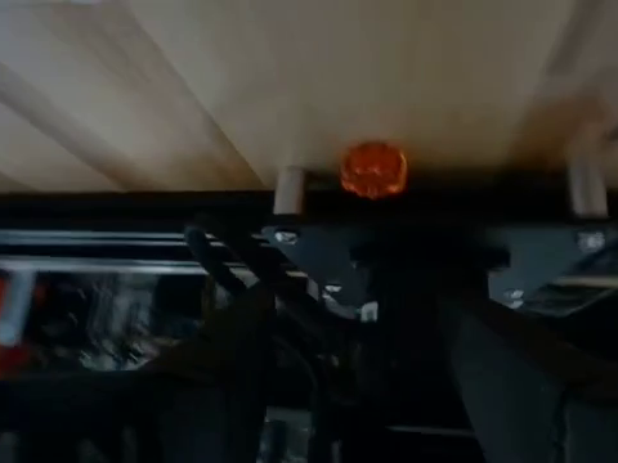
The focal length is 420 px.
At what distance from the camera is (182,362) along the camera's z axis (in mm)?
65

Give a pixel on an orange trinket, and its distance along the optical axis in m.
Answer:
(375,170), 0.132 m

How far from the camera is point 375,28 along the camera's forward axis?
89mm

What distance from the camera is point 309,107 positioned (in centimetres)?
11.7

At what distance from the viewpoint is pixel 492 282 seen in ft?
0.56

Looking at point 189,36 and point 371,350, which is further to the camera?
point 371,350

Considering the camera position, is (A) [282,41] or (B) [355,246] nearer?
(A) [282,41]

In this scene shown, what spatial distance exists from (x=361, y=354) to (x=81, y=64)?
126 millimetres

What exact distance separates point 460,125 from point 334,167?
0.05 meters

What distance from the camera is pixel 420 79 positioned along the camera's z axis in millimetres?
102

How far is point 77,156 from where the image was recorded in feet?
0.52

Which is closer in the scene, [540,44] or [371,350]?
[540,44]

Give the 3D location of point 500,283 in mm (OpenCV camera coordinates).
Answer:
(81, 22, 171)

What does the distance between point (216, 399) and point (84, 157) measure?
129 millimetres

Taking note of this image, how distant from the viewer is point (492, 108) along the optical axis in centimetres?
10.9

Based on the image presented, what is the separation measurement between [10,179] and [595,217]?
0.22 metres

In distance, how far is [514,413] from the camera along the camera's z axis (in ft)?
0.23

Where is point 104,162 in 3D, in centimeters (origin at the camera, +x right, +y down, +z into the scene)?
(-7.5, -2.5, 16.0)
